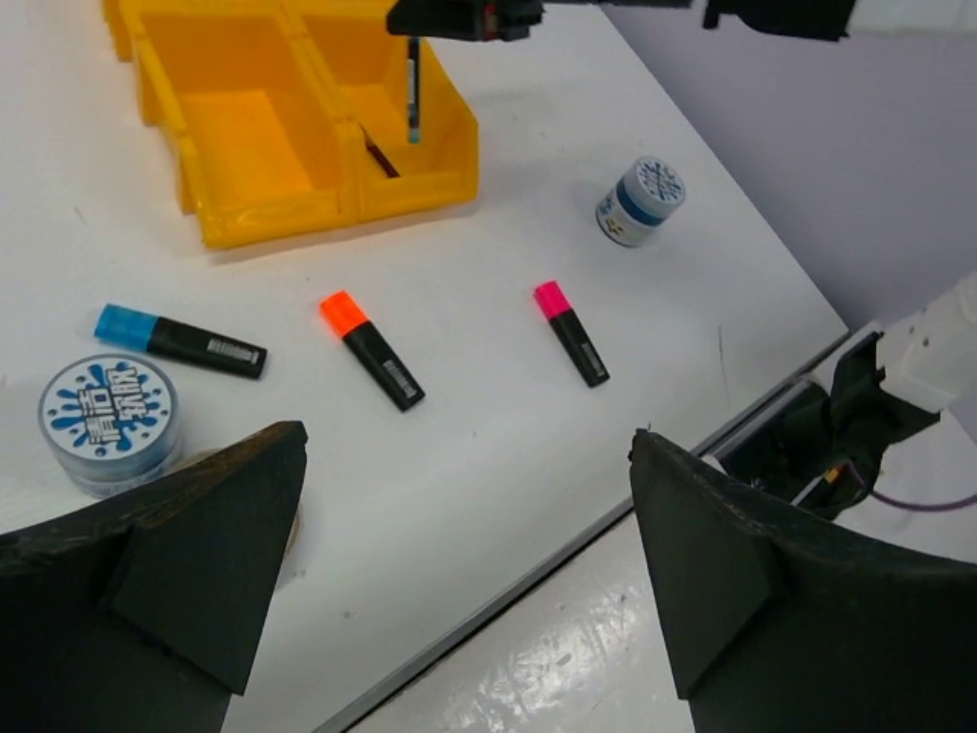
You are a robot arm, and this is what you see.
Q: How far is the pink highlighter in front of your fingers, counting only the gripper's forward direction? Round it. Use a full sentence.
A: The along-axis distance from the fingertips to the pink highlighter works out to 13 inches.
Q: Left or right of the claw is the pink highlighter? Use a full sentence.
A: The pink highlighter is positioned to the gripper's right.
